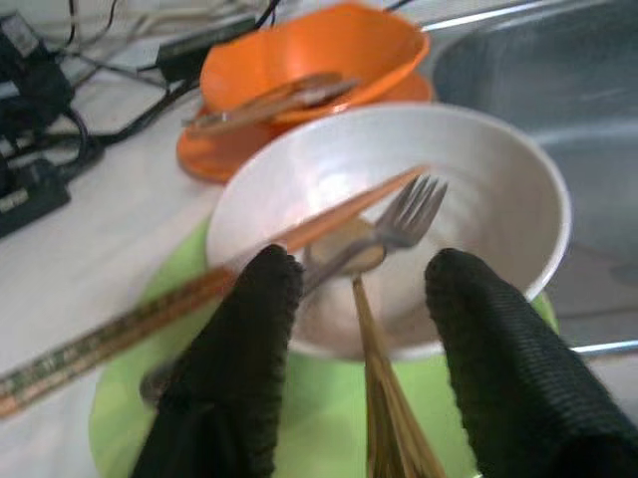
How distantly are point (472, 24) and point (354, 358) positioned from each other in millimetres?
463

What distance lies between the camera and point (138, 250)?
0.31 m

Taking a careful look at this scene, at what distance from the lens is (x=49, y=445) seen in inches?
8.45

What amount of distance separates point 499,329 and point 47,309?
321 mm

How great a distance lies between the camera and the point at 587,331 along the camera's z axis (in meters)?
0.20

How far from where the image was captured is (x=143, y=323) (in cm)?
14.5

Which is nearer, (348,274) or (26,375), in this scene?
(26,375)

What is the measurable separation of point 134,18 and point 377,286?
517mm

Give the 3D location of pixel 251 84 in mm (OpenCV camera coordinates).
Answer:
(-64, -144, 371)

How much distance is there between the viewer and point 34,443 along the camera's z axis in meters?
0.22

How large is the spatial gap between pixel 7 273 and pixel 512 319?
392mm

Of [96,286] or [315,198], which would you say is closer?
[315,198]

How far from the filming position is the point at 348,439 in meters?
0.18

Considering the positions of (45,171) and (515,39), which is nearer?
(45,171)

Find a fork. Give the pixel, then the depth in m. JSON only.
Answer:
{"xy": [399, 214], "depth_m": 0.224}

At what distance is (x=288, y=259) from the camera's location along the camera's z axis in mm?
102

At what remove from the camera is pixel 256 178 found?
0.23 m

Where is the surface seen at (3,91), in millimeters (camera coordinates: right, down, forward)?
(-367, -172, 463)
